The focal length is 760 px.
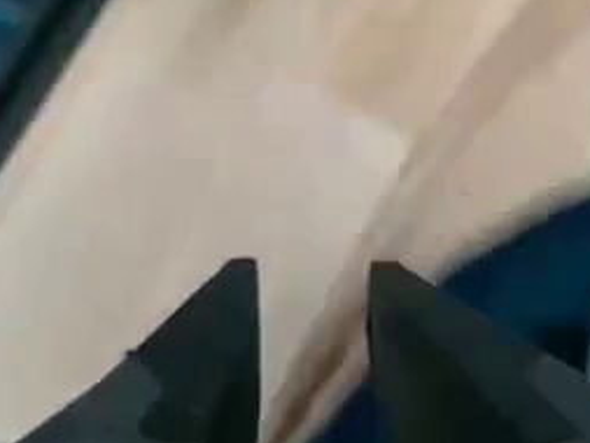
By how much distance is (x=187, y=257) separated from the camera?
0.21 metres

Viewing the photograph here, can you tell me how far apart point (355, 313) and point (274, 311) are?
0.02 meters

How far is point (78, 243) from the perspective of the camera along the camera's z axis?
8.32 inches

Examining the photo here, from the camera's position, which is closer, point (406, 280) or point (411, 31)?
point (406, 280)

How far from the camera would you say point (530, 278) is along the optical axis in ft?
0.70

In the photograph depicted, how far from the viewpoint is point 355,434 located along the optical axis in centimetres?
20.6

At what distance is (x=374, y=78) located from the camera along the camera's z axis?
0.723 ft

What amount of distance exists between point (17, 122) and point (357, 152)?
0.322ft

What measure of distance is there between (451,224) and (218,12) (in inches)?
3.57

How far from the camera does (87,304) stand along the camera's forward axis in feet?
0.69

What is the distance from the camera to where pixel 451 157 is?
22.0cm

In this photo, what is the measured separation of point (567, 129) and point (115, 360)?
14.4cm

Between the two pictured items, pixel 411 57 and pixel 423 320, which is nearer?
pixel 423 320

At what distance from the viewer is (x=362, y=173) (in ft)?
0.71

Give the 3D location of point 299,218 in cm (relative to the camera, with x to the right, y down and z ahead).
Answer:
(0.1, -0.1, 21.6)

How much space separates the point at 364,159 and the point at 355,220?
18mm

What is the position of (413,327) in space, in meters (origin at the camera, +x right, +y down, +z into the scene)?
(0.013, 0.012, 0.086)

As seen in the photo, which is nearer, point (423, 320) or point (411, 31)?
point (423, 320)

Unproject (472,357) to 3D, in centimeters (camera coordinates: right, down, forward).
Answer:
(1.7, 1.3, 7.8)

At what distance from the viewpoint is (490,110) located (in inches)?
8.73

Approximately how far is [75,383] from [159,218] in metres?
0.05
